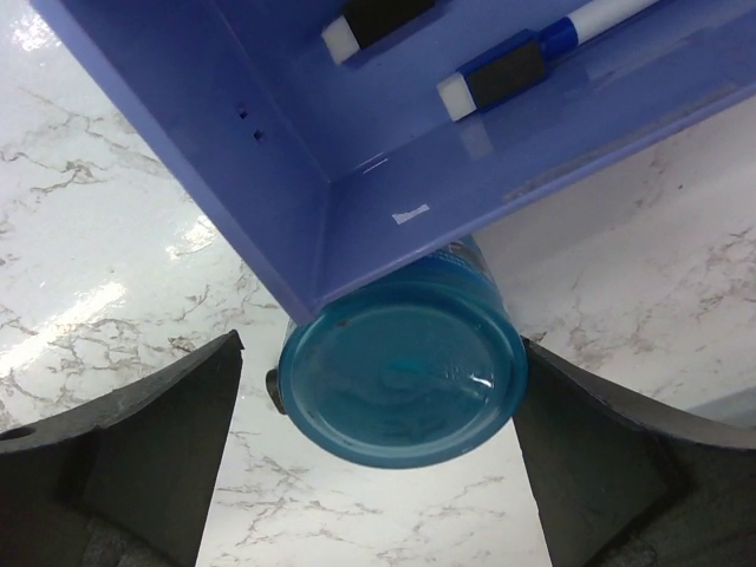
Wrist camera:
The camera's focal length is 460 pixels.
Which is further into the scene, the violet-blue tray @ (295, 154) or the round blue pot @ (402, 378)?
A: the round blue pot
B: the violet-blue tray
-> B: the violet-blue tray
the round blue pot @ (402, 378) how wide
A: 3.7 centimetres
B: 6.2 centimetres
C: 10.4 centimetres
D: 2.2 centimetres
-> B: 6.2 centimetres
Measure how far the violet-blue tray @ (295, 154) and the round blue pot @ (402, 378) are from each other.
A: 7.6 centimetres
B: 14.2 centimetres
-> A: 7.6 centimetres
